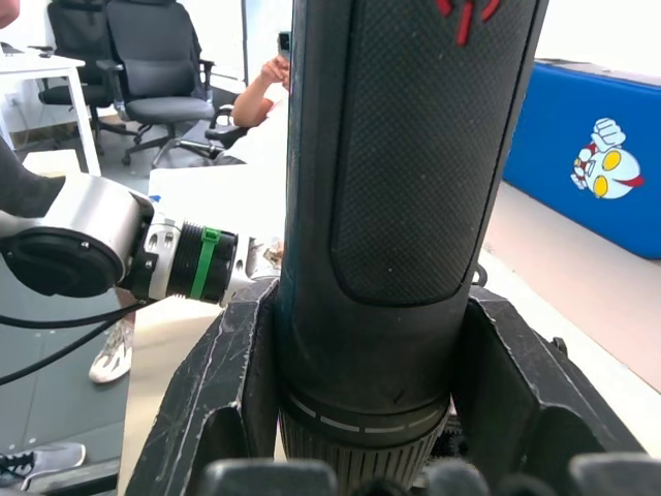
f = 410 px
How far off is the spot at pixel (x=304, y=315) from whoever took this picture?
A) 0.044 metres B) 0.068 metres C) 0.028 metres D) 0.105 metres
B
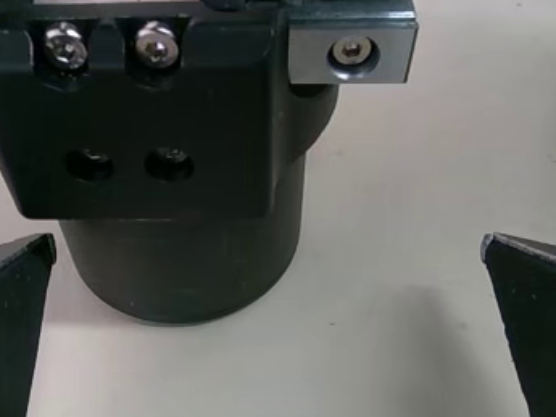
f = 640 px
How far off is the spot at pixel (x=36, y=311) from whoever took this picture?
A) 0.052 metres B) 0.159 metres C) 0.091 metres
C
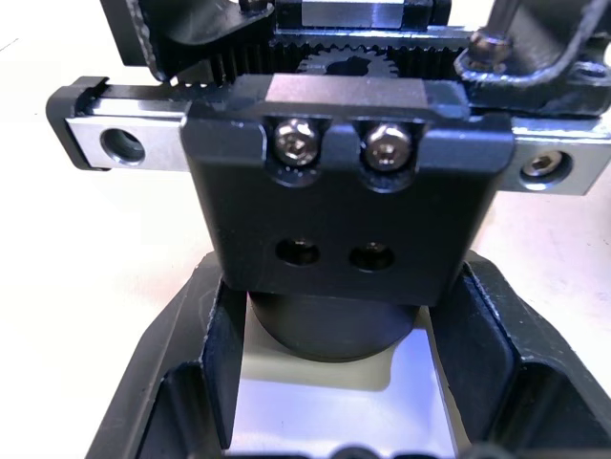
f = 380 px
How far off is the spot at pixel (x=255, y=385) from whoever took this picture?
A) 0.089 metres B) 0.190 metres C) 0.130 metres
A
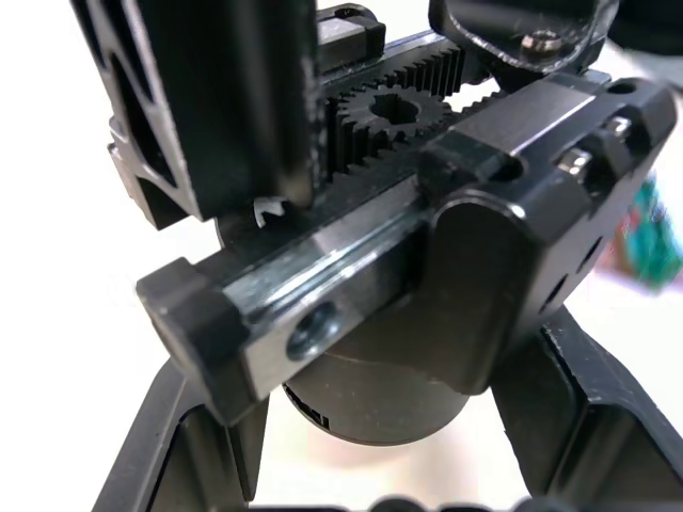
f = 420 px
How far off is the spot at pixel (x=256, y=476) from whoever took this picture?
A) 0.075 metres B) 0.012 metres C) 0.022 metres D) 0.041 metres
A
